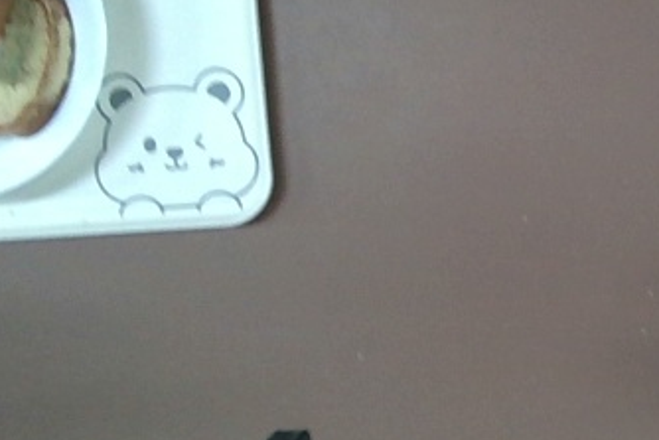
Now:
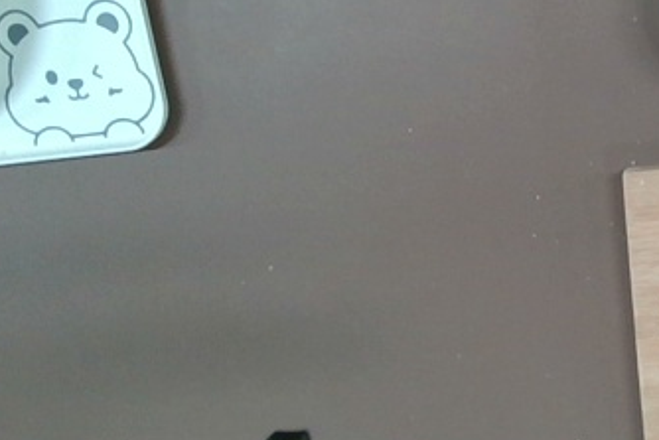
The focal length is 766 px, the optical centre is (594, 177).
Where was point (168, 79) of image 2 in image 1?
[276, 154]
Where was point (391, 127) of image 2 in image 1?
[505, 214]
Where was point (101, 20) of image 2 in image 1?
[212, 89]
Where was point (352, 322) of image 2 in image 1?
[442, 418]
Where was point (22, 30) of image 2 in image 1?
[126, 95]
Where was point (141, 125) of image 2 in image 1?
[239, 199]
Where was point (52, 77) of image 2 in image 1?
[150, 145]
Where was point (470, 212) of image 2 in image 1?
[579, 305]
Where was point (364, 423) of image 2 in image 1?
out of view
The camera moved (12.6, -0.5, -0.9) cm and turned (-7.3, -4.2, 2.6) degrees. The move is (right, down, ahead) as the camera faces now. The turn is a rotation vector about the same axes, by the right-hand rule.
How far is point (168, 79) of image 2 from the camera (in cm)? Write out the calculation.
Match in image 1: (276, 154)
Lens distortion: small
With the camera's turn undone = (276, 154) rotated by (7.3, 4.2, -2.6) degrees = (334, 70)
Shift in x = 334 - 168 = 166 px
Pixels from centre = 334 - 594 = -260 px
Depth = (focal length * move right - pixels from centre * move ahead) / shift = (766 * 12.6 - (-260) * (-0.9)) / 166 = (9651.6 - 234) / 166 = 9417.6 / 166 = 56.7 cm
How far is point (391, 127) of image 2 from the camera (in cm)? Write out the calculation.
Match in image 1: (505, 214)
Lens distortion: small
With the camera's turn undone = (505, 214) rotated by (7.3, 4.2, -2.6) degrees = (561, 119)
Shift in x = 561 - 391 = 170 px
Pixels from centre = 561 - 594 = -33 px
Depth = (focal length * move right - pixels from centre * move ahead) / shift = (766 * 12.6 - (-33) * (-0.9)) / 170 = (9651.6 - 29.7) / 170 = 9621.9 / 170 = 56.6 cm
